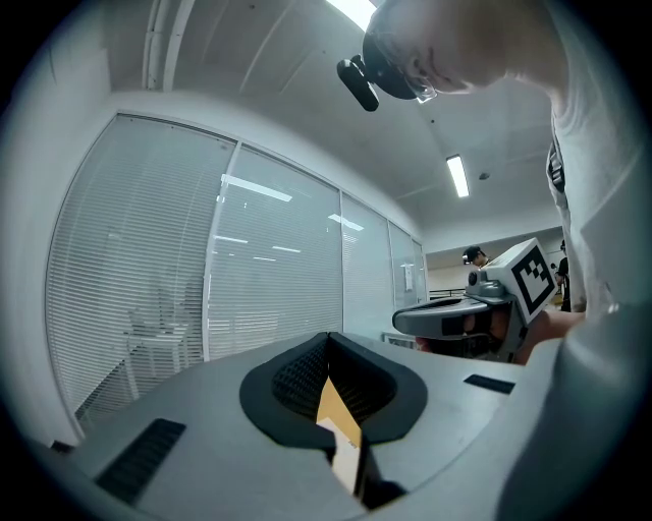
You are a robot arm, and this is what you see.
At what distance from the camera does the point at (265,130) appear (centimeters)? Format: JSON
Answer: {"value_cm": 115.1}
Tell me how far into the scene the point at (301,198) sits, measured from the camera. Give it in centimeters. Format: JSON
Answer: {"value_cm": 133.4}
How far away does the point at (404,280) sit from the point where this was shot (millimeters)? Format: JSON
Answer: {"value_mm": 2625}
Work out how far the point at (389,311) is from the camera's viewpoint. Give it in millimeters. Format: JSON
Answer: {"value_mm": 2116}
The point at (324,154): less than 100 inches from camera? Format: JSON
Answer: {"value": true}
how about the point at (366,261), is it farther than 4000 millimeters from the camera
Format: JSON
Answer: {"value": false}
